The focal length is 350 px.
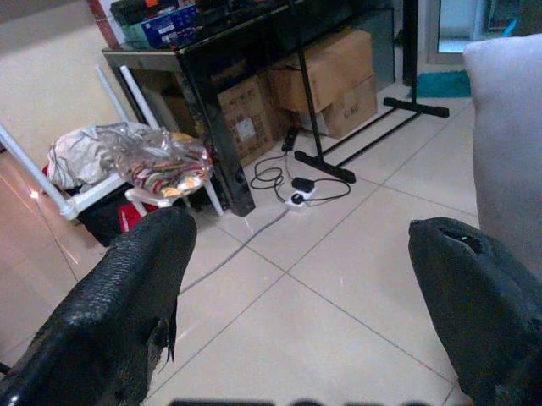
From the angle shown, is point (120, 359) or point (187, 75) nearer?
point (120, 359)

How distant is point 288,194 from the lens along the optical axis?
4.704 feet

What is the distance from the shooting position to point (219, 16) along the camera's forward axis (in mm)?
1257

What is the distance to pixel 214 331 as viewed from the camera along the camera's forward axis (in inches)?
40.75

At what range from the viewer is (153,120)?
138.4 cm

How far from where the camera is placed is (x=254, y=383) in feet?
2.93

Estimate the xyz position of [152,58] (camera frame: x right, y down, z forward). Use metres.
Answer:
(-0.410, -0.479, 1.149)

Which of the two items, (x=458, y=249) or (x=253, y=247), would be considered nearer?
(x=458, y=249)

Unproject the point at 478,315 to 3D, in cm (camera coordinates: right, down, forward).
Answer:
(4.2, 2.3, 7.1)

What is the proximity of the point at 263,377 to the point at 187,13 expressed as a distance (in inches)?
51.59

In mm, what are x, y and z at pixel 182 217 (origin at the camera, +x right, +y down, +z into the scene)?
(-25, 4, 95)

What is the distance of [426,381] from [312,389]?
0.880ft

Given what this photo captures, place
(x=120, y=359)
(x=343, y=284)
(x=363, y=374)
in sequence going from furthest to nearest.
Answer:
(x=343, y=284) → (x=363, y=374) → (x=120, y=359)

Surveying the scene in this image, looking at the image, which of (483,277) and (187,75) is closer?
(483,277)

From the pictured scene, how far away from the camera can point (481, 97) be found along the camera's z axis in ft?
1.18

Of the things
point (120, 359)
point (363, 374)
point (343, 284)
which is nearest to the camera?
point (120, 359)

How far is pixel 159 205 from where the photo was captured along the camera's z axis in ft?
3.92

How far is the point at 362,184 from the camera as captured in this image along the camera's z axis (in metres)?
1.37

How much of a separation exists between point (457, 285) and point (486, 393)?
0.02 meters

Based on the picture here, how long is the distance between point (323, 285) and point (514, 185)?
30.11 inches

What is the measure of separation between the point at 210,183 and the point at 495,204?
3.520 ft

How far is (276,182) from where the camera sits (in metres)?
1.52
